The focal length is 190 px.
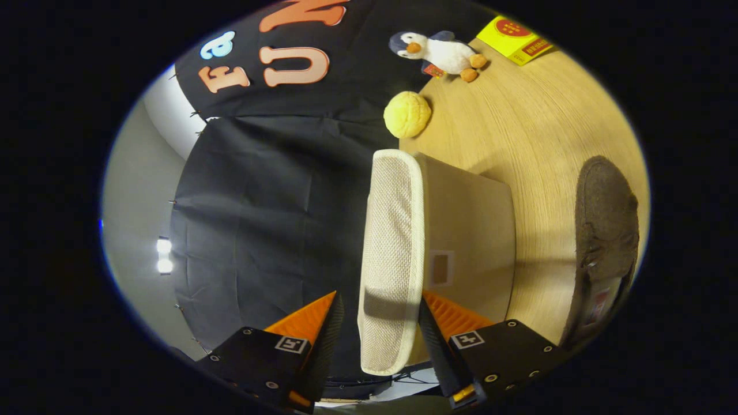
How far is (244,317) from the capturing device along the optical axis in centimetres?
74.5

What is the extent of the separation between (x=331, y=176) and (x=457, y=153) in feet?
2.176

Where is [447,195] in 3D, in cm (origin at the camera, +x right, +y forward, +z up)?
(7.0, 17.3, 2.2)

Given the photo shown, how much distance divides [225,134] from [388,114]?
1.041 m

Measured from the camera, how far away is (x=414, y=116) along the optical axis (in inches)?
17.64

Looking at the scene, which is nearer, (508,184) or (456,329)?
(456,329)

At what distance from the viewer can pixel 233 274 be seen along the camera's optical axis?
2.529 ft

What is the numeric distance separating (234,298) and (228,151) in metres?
0.988

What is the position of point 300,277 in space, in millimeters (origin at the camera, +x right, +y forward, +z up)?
(-364, 832, -351)

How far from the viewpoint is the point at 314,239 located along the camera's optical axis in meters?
0.859

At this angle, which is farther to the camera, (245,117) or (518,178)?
(245,117)

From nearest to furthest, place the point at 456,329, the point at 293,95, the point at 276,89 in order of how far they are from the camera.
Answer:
the point at 456,329
the point at 276,89
the point at 293,95

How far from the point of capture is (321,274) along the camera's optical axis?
85.1cm

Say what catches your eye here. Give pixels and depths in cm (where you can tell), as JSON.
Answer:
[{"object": "round yellow bun", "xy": [407, 114], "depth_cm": 44.8}, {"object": "box", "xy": [466, 230]}, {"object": "yellow carton", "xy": [515, 38]}, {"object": "table", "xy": [537, 121]}, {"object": "plush penguin", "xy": [441, 53]}]

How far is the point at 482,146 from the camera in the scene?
0.965ft

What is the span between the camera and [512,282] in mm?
217

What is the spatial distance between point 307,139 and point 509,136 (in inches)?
36.37

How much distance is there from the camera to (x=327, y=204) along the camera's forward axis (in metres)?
0.883
